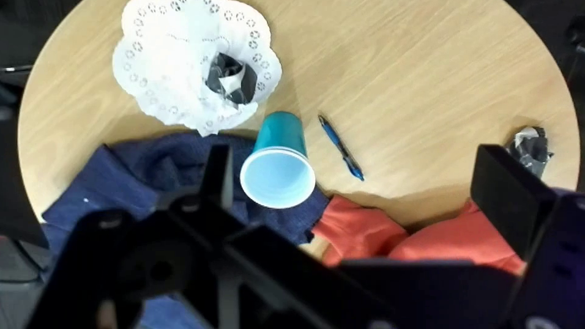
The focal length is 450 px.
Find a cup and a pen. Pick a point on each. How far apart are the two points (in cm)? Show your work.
Cup: at (278, 173), depth ≈ 63.6 cm
Pen: at (351, 162), depth ≈ 70.3 cm
Gap across the image ≈ 11.7 cm
Depth gap = 70.3 - 63.6 = 6.7 cm
Straight-line distance = √(gap across the image² + depth gap²) = √(11.7² + 6.7²) = 13.5 cm
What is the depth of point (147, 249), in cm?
11.0
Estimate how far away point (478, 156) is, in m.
0.16
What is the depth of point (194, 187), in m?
0.66
